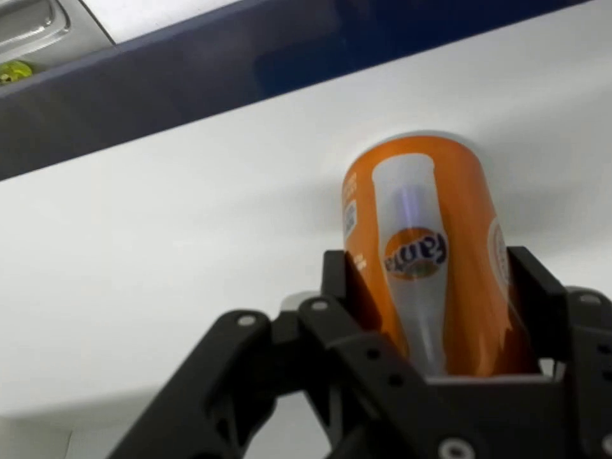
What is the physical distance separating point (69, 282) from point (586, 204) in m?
0.250

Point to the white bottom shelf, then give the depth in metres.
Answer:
(152, 236), 0.212 metres

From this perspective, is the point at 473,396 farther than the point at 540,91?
No

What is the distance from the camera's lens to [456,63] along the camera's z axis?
144 mm

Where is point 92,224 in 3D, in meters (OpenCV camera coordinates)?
(-0.090, -0.002, 0.204)

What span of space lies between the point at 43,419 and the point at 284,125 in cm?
42.2

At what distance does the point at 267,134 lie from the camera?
6.51 inches

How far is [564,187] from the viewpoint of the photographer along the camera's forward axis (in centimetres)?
19.2

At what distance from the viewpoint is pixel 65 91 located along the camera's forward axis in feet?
0.700

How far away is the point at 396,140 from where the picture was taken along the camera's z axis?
0.164 m

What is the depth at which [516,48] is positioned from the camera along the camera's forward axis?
140mm

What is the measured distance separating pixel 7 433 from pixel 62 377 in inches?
5.37

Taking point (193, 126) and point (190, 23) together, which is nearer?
point (193, 126)

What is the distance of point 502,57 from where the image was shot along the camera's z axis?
0.468 feet

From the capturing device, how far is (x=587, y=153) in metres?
0.176

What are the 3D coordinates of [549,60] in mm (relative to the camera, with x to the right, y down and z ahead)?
(78, -54, 143)

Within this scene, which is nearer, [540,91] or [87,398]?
[540,91]

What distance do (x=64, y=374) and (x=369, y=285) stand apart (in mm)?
298
